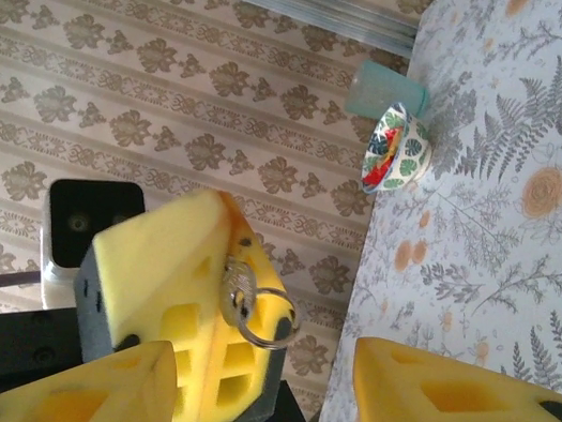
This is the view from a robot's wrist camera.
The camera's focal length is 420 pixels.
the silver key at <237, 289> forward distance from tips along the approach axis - 1 cm
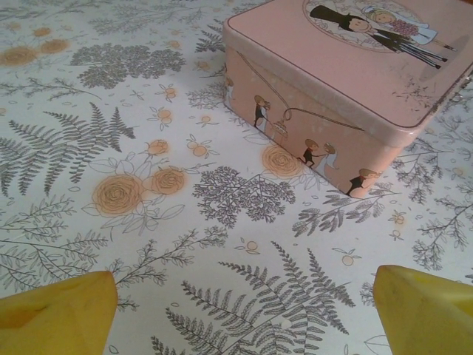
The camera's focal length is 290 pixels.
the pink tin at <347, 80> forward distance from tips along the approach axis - 15 cm
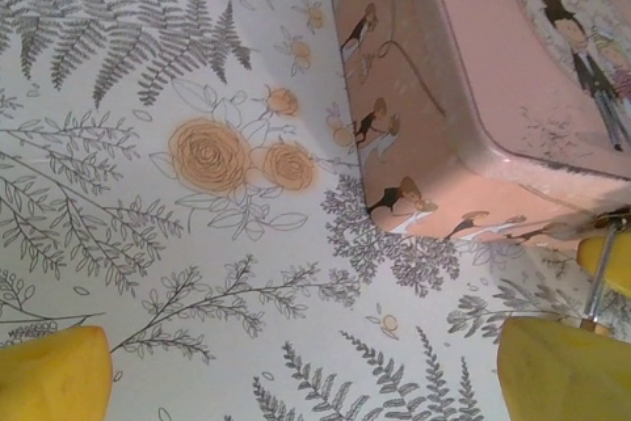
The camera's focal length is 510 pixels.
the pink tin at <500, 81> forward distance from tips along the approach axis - 15 cm
